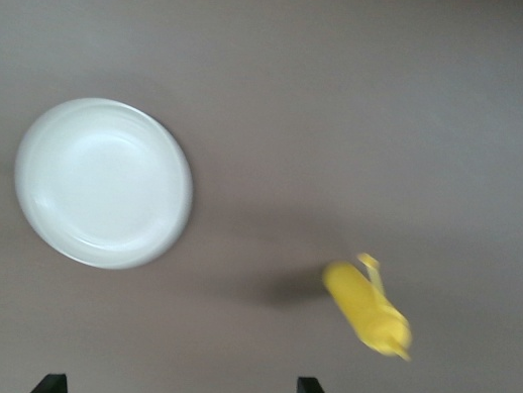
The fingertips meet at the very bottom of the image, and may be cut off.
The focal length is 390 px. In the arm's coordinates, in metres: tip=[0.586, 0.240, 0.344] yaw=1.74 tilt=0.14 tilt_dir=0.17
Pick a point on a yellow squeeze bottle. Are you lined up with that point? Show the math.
Yellow squeeze bottle: pixel (369, 308)
Going straight down, the gripper lands at: (199, 220)
Error right in the picture ≈ 0.176 m
Error up in the picture ≈ -0.073 m
Picture right, in the arm's axes = (cos(yaw), sin(yaw)) = (cos(1.74), sin(1.74)) = (-0.168, 0.986)
Picture up, in the arm's axes = (-sin(yaw), cos(yaw)) = (-0.986, -0.168)
Move = error right × picture right + error up × picture up = 0.176 × (-0.168, 0.986) + (-0.073) × (-0.986, -0.168) = (0.042, 0.186) m
Goal = tip + move = (0.586, 0.240) + (0.042, 0.186) = (0.628, 0.426) m
Length of the move = √(0.042² + 0.186²) = 0.191 m
Lined up (within 0.02 m)? 0.191 ≥ 0.02, so no
